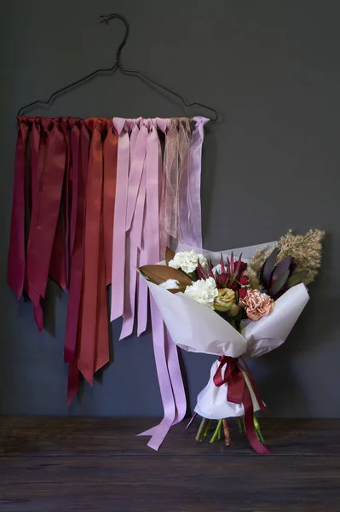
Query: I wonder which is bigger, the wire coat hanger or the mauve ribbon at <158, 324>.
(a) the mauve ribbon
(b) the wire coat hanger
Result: a
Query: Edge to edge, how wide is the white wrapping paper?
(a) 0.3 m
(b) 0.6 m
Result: a
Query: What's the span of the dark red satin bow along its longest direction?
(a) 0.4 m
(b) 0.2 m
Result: b
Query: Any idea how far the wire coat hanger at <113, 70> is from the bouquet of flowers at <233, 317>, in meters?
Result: 0.6 m
